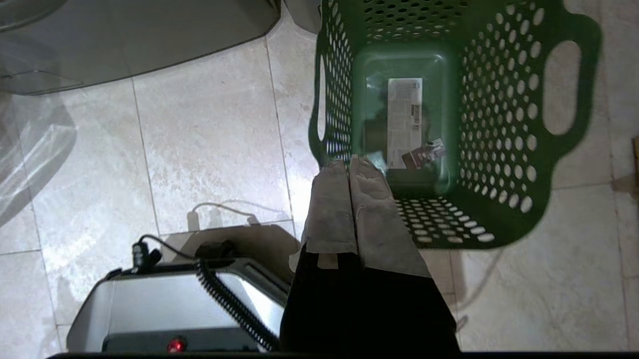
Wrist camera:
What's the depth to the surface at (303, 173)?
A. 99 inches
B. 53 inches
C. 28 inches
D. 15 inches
C.
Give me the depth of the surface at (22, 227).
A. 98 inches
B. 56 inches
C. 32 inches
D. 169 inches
C.
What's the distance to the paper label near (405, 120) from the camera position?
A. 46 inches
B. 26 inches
B.
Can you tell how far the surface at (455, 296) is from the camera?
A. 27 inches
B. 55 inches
A.
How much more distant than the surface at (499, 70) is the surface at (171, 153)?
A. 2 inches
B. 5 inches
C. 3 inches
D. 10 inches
D.
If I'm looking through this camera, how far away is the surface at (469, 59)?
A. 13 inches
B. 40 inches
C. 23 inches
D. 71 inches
C.
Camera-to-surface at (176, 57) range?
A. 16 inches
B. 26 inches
B.
